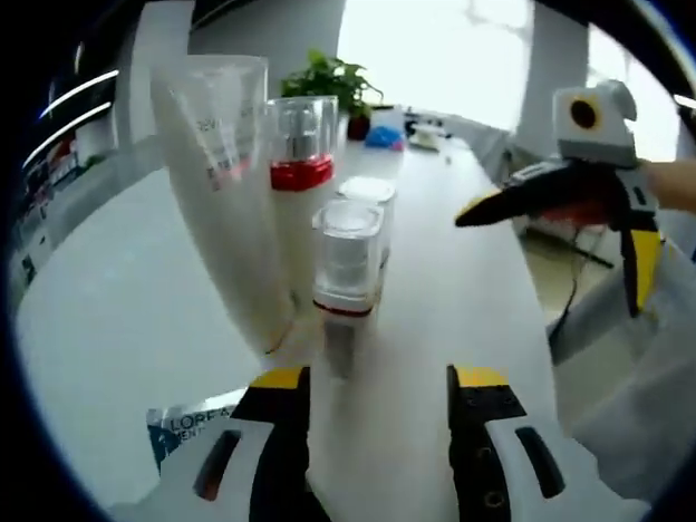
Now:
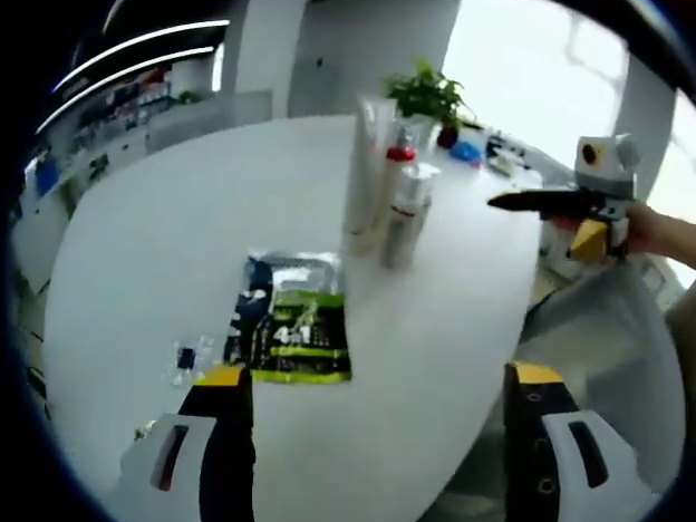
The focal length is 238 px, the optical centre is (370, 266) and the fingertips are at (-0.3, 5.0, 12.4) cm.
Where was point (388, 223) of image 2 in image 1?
[322, 321]
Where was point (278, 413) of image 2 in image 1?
out of view
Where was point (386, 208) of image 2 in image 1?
[305, 288]
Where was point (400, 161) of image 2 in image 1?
[306, 189]
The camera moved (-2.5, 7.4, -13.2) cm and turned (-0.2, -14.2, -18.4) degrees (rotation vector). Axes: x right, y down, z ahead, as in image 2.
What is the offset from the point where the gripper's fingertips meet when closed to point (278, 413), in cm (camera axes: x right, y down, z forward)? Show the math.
Same point in image 1: out of view, so can't triangulate
Depth ~ 15.0 cm
Right of the camera ~ -7.3 cm
Down from the camera ~ 11.5 cm
Offset = (right, down, depth) - fingertips = (-7.3, 11.5, 15.0) - (-0.3, 5.0, 12.4) = (-7.0, 6.5, 2.6) cm
If I closed now, would that point be between the fingertips? no
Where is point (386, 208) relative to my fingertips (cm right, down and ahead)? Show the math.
Same point in image 1: (305, 288)
Lens distortion: small
Without the rotation = (305, 288) rotated by (0.2, 14.2, 18.4) degrees = (361, 275)
Disparity in y = 275 - 208 = 67 px
Pixels from centre = 275 - 266 = 9 px
Depth = (focal length * move down - pixels from centre * move ahead) / disparity = (238 * 7.4 - 9 * (-13.2)) / 67 = (1761.2 - (-118.8)) / 67 = 1880 / 67 = 28.1 cm
Right of the camera ~ 1.9 cm
Down from the camera ~ -7.1 cm
Offset = (right, down, depth) - fingertips = (1.9, -7.1, 28.1) - (-0.3, 5.0, 12.4) = (2.2, -12.1, 15.7) cm
If I closed now, would that point be between the fingertips? no
